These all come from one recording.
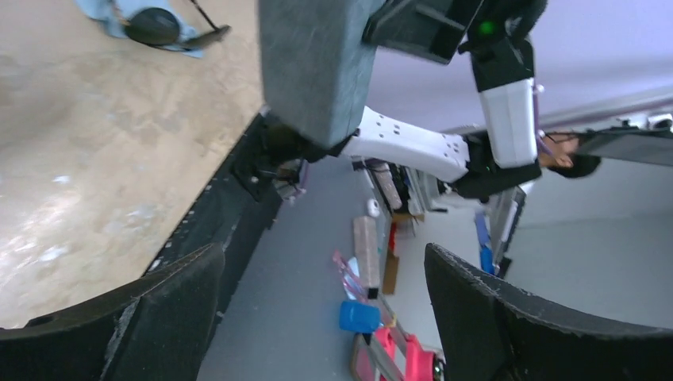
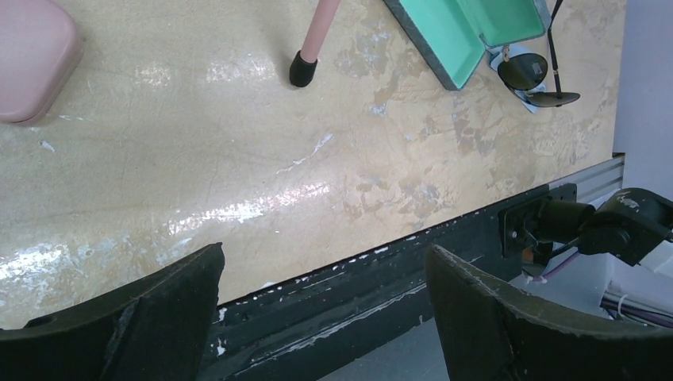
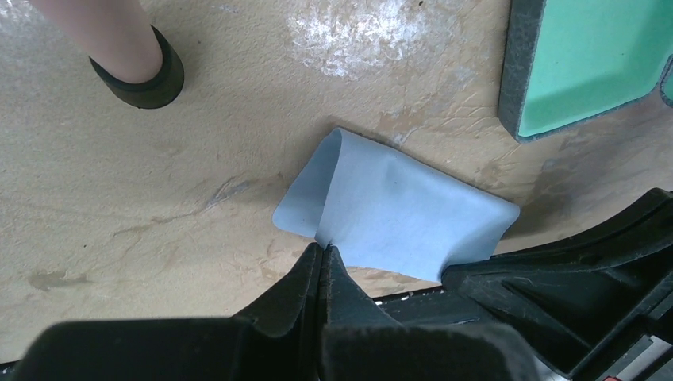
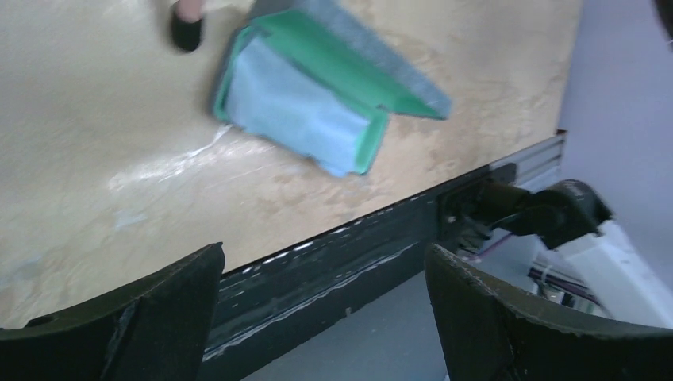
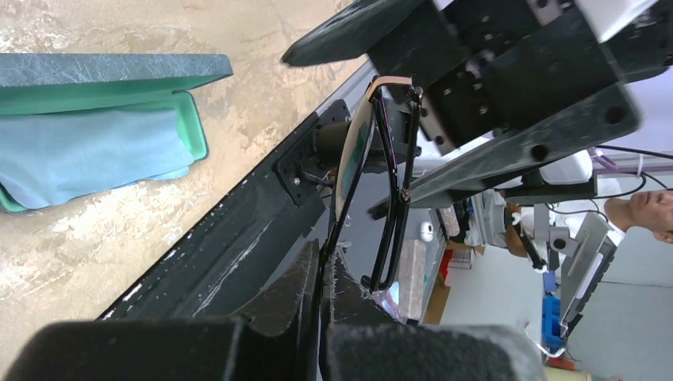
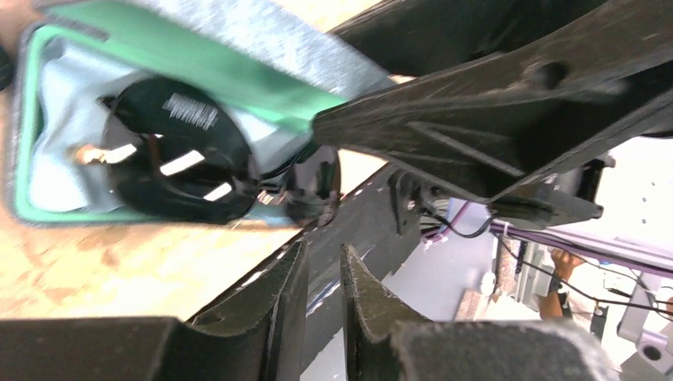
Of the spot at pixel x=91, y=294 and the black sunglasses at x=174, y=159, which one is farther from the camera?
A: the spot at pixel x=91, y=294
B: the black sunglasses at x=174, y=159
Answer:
A: the spot at pixel x=91, y=294
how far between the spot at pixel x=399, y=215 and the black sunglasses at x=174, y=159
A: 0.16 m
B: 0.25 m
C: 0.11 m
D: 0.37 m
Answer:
B: 0.25 m
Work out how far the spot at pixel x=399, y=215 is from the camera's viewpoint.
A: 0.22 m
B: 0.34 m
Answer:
B: 0.34 m
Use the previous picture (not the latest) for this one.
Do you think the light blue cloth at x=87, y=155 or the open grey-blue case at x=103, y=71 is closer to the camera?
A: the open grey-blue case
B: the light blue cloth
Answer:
A: the open grey-blue case
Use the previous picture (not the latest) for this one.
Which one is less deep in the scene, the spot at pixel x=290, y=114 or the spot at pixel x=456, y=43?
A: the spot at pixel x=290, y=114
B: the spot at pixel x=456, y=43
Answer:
B: the spot at pixel x=456, y=43
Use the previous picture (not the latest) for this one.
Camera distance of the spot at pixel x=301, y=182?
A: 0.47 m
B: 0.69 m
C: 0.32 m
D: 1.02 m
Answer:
A: 0.47 m
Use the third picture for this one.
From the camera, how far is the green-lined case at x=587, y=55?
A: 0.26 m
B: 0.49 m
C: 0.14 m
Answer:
C: 0.14 m
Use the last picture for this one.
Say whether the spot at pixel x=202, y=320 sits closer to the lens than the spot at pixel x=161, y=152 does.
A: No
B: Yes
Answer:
B: Yes
